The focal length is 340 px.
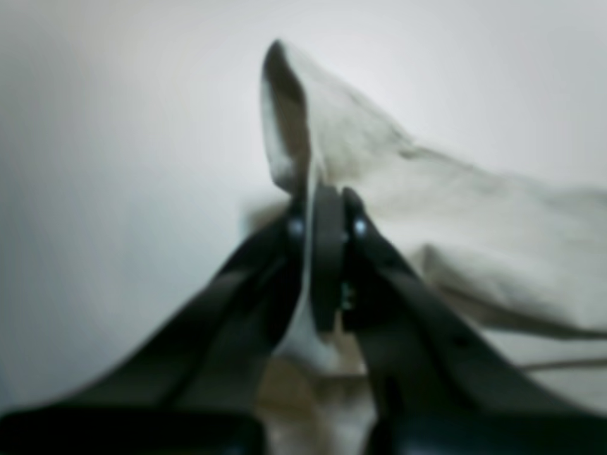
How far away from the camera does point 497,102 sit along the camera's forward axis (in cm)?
20.4

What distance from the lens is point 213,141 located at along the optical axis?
0.198m

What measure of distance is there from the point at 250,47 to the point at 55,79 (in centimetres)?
11.6

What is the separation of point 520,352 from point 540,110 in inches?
5.70

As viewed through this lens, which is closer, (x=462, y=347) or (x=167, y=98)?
(x=462, y=347)

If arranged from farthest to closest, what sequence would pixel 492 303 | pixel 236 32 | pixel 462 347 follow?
1. pixel 236 32
2. pixel 492 303
3. pixel 462 347

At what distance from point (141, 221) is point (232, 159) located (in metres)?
0.059

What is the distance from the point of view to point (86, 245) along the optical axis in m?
0.184

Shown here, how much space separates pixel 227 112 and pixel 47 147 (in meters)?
0.102

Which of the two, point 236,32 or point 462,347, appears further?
point 236,32

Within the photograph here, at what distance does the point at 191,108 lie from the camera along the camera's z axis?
0.666ft

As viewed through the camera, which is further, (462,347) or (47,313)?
(47,313)

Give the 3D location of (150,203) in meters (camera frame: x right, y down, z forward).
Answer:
(-0.082, -0.013, 0.190)

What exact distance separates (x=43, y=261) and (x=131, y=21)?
152 mm

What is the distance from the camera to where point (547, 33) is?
216 millimetres

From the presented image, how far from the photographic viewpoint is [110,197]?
190 millimetres

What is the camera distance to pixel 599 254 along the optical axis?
165 mm

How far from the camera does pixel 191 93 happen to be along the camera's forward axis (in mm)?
205

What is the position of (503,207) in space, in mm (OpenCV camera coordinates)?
(101, -10, 169)

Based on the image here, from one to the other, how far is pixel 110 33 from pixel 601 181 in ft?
1.010

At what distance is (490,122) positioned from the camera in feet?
0.659

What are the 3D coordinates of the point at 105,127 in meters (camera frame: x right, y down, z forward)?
(-0.112, -0.057, 0.200)

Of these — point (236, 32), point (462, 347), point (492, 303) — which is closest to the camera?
point (462, 347)
